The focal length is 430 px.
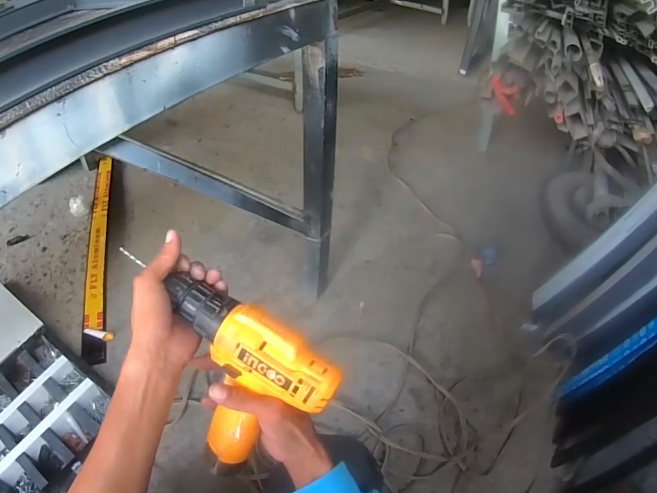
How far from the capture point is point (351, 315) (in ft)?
3.701

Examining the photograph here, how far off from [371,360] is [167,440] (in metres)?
0.521

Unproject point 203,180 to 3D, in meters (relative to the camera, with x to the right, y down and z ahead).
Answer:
(-0.187, -0.100, 0.622)

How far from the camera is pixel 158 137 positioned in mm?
1807

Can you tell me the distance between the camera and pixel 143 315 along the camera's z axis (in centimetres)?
34.8

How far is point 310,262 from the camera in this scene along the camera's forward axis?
1.082m

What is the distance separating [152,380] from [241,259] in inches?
38.10

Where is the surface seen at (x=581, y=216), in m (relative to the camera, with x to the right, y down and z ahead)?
(0.835, -0.097, 1.219)

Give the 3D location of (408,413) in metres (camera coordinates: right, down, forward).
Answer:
(0.192, 0.375, 0.911)

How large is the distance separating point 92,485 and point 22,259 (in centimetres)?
127.8

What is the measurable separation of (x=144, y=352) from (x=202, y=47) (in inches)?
14.60

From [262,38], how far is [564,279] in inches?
38.52

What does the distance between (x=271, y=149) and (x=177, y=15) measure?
4.283 ft

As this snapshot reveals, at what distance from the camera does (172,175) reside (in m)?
0.553

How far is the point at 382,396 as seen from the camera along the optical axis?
94.9cm

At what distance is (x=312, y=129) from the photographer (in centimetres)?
83.1

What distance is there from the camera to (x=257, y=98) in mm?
2172

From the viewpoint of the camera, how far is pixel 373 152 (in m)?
1.759

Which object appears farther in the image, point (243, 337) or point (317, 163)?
point (317, 163)
